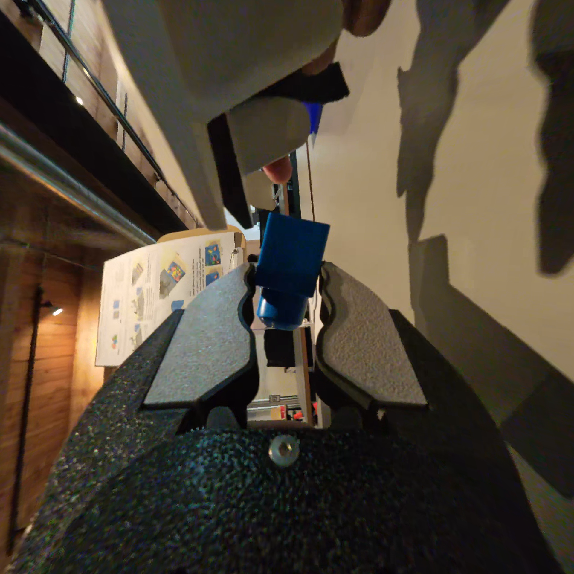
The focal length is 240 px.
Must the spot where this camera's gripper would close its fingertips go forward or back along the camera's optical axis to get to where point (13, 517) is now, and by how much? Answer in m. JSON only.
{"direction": "forward", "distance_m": 2.118}

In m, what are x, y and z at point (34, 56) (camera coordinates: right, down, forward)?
(-1.722, -1.571, 1.645)

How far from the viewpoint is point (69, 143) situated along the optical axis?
2.33 m

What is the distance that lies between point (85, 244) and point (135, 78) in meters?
4.29

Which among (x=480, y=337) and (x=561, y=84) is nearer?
(x=561, y=84)

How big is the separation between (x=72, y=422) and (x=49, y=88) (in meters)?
3.45

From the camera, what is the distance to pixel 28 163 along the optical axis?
6.000ft

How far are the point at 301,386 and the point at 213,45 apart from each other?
1.92 metres

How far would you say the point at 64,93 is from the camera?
188.8cm

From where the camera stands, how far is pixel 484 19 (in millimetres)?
92

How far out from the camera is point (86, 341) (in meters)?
3.11

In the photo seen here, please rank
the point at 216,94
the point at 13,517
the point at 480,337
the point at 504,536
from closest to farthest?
1. the point at 504,536
2. the point at 216,94
3. the point at 480,337
4. the point at 13,517

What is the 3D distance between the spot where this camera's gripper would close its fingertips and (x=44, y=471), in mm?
4097

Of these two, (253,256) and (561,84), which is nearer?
(561,84)

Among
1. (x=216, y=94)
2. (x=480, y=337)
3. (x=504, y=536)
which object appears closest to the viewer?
(x=504, y=536)

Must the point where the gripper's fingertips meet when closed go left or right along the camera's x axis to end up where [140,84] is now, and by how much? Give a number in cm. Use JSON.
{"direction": "left", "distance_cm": 3.5}

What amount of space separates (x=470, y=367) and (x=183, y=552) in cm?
12.0

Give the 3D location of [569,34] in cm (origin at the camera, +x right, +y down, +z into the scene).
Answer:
(7.8, -7.0, 6.7)

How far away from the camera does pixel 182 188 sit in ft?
0.24

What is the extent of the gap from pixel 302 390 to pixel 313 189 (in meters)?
1.61

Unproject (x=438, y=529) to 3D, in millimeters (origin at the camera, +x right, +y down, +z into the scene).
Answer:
(25, 41, 41)

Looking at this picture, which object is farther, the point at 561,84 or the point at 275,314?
the point at 275,314

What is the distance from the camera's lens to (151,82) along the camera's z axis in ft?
0.19

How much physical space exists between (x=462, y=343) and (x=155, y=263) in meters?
0.62

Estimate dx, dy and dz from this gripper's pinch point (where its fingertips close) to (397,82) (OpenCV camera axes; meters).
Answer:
(0.070, -0.119, 0.008)

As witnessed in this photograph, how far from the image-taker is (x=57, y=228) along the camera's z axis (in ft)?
9.59

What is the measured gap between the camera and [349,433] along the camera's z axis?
5.4 centimetres
